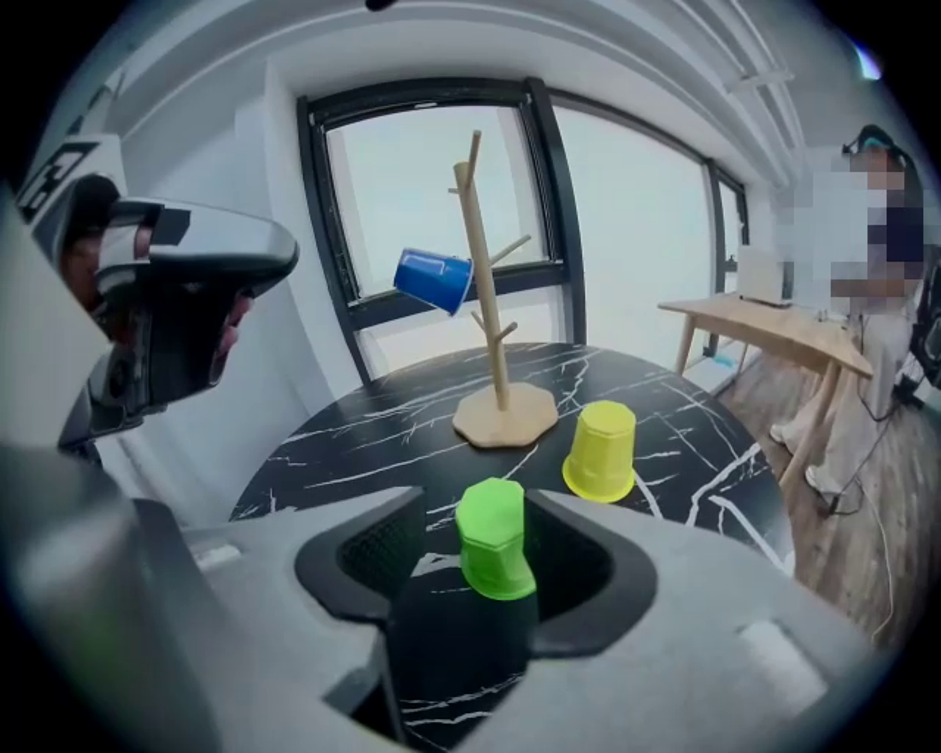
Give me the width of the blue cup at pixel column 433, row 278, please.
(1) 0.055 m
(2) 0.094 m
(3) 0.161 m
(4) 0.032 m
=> (1) 0.055 m
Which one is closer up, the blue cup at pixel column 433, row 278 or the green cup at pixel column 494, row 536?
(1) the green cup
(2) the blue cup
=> (1) the green cup
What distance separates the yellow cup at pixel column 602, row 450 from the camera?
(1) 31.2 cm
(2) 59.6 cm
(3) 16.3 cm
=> (3) 16.3 cm
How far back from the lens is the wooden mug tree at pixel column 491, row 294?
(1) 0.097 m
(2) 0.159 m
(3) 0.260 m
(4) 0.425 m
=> (3) 0.260 m
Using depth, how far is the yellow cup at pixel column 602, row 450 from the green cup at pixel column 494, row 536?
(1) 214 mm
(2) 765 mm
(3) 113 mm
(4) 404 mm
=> (3) 113 mm
